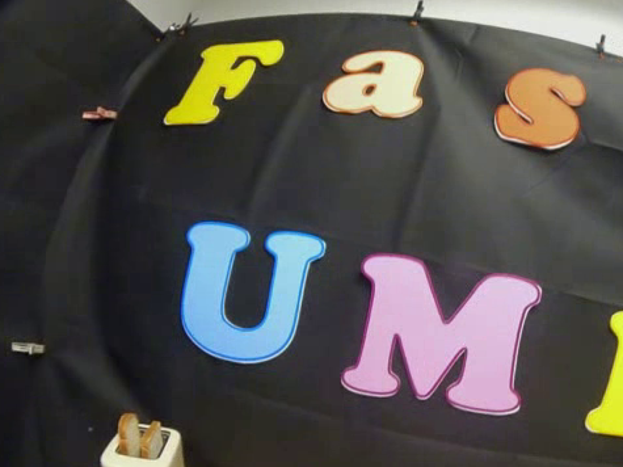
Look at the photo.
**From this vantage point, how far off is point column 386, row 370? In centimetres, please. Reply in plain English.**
Measured from the camera, point column 386, row 370 is 75.9 centimetres away.

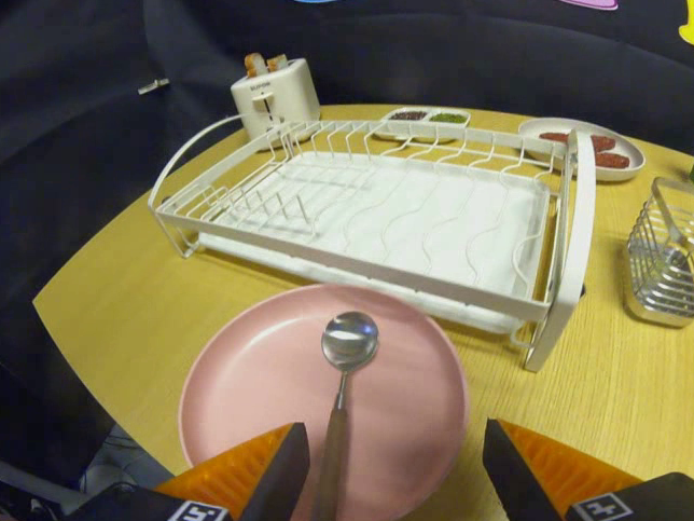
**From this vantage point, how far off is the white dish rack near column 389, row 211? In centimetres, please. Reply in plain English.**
Measured from the camera, the white dish rack near column 389, row 211 is 37.9 centimetres away.

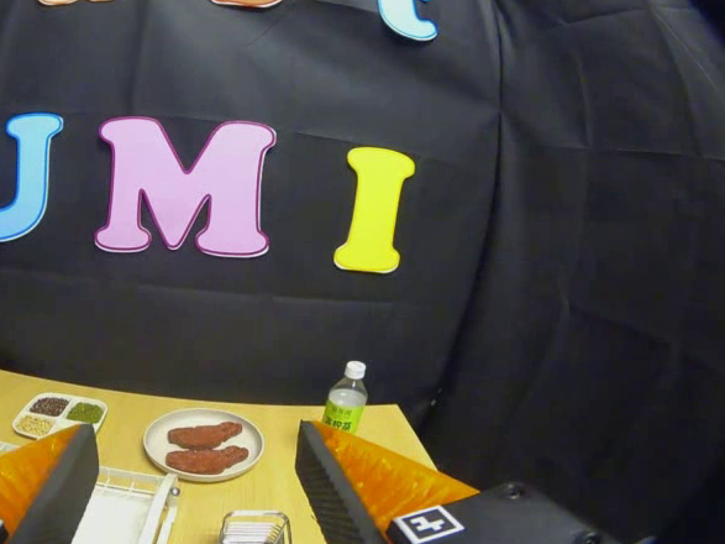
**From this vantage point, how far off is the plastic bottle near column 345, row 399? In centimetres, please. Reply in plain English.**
Measured from the camera, the plastic bottle near column 345, row 399 is 58.1 centimetres away.

